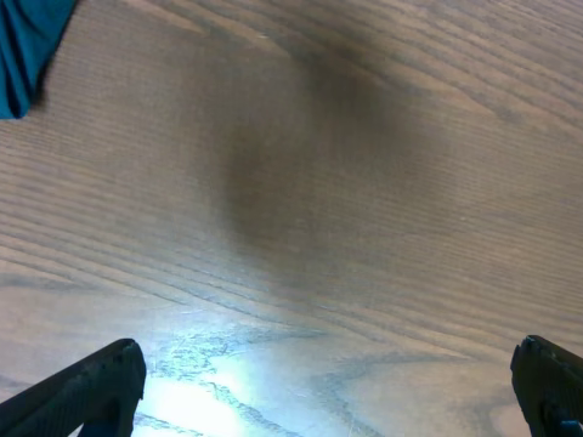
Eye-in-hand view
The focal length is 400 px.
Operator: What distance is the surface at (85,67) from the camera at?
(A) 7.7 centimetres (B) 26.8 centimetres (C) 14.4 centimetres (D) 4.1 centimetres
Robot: B
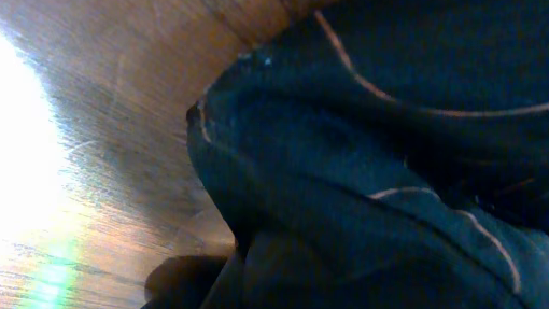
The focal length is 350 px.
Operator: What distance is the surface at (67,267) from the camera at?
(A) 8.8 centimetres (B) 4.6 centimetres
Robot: A
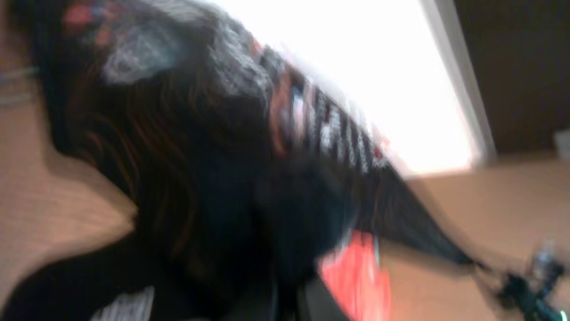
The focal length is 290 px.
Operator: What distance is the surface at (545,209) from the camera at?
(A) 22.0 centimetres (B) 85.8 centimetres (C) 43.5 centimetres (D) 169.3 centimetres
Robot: B
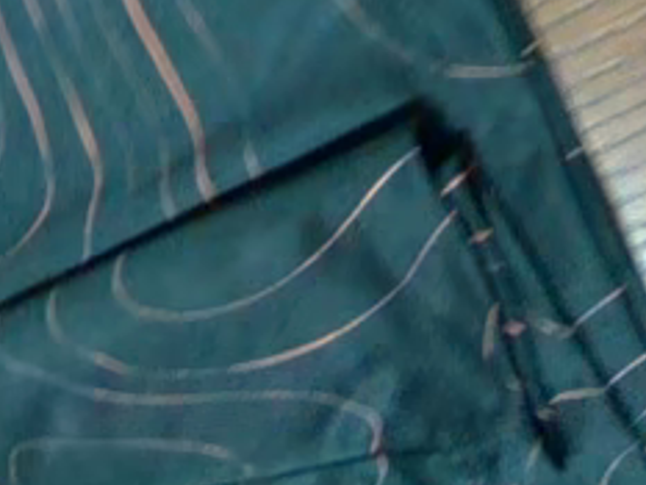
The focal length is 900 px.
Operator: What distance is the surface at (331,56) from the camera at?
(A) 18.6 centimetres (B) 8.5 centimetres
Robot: A
